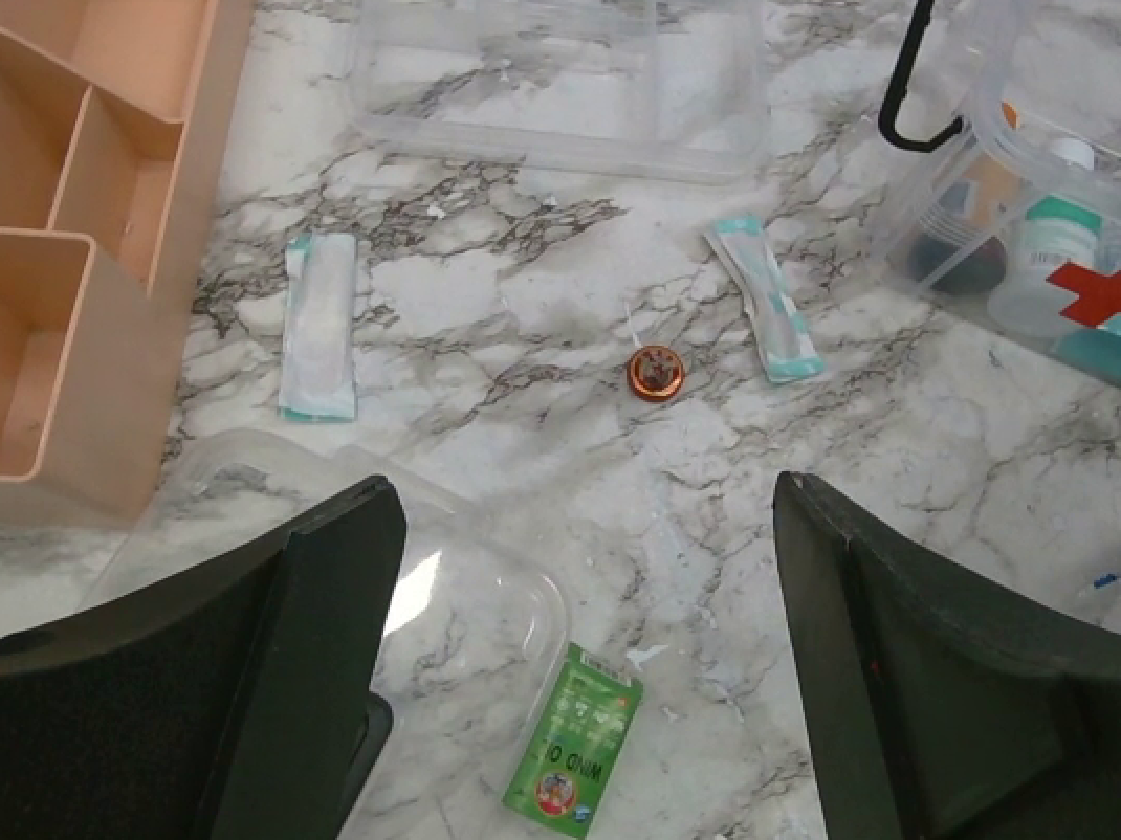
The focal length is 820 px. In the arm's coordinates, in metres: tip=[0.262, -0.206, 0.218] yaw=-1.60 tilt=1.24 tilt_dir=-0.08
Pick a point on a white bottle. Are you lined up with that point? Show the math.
White bottle: at (1059, 233)
Where the gripper would land if it went straight down: (533, 611)
Error right in the picture ~ 0.211 m
Error up in the picture ~ 0.144 m
Picture right, in the arm's axes = (cos(yaw), sin(yaw)) = (cos(-1.60), sin(-1.60)) = (-0.029, -1.000)
Picture up, in the arm's axes = (-sin(yaw), cos(yaw)) = (1.000, -0.029)
Move = error right * picture right + error up * picture up = 0.211 * (-0.029, -1.000) + 0.144 * (1.000, -0.029) = (0.138, -0.215) m
Goal = tip + move = (0.262, -0.206) + (0.138, -0.215) = (0.400, -0.421) m
Distance to move = sqrt(0.138**2 + (-0.215)**2) = 0.255 m
Lined up (within 0.02 m)? 0.255 >= 0.02, so no
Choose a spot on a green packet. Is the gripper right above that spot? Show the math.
Green packet: at (560, 782)
Where the gripper would land if it went straight down: (533, 611)
Error right in the picture ~ 0.011 m
Error up in the picture ~ -0.064 m
Picture right, in the arm's axes = (cos(yaw), sin(yaw)) = (cos(-1.60), sin(-1.60)) = (-0.029, -1.000)
Picture up, in the arm's axes = (-sin(yaw), cos(yaw)) = (1.000, -0.029)
Move = error right * picture right + error up * picture up = 0.011 * (-0.029, -1.000) + (-0.064) * (1.000, -0.029) = (-0.064, -0.009) m
Goal = tip + move = (0.262, -0.206) + (-0.064, -0.009) = (0.198, -0.215) m
Distance to move = sqrt((-0.064)**2 + (-0.009)**2) = 0.065 m
Lined up (within 0.02 m)? 0.065 >= 0.02, so no
